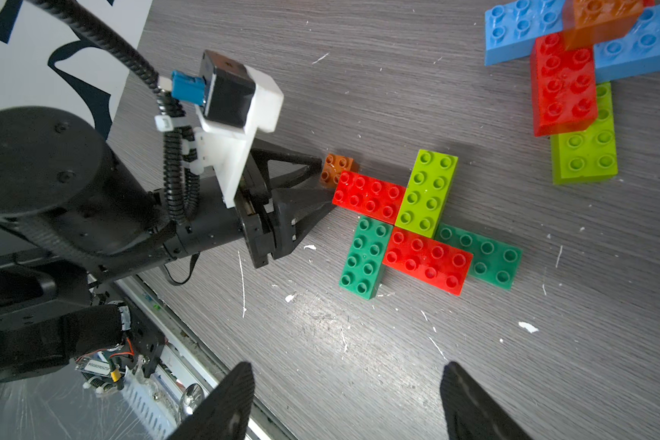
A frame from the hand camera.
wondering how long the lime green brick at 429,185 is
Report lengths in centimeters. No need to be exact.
6
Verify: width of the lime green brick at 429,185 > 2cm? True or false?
True.
